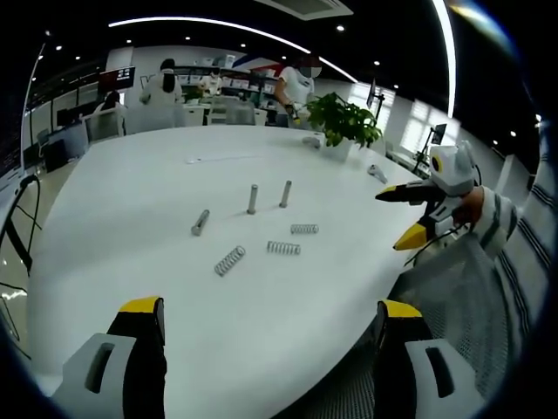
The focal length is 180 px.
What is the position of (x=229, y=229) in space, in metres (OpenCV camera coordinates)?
(-0.076, 0.020, 0.307)

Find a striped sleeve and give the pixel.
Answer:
(506,218)

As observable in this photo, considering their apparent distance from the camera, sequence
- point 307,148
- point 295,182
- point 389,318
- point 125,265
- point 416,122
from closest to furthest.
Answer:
point 389,318, point 125,265, point 295,182, point 307,148, point 416,122

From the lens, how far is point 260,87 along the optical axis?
3838 millimetres

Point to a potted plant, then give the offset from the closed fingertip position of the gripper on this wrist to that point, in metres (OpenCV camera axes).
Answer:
(344, 120), offset (0.319, -0.500, 0.603)

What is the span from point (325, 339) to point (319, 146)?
0.990 meters

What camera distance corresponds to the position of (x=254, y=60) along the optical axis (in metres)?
4.492

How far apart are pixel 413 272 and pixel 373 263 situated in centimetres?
9.0

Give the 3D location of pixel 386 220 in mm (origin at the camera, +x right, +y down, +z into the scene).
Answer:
(320, 8, 457)

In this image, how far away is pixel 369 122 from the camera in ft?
2.348

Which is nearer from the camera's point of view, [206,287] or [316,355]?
[316,355]

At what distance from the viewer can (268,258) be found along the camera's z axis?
0.893 ft

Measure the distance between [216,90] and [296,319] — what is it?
4.859 m

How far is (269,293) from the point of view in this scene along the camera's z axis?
0.735 ft

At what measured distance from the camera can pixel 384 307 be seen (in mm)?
87

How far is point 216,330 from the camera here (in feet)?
0.554

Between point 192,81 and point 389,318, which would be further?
point 192,81

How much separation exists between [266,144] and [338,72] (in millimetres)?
6024

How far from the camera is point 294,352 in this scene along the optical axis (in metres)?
0.164
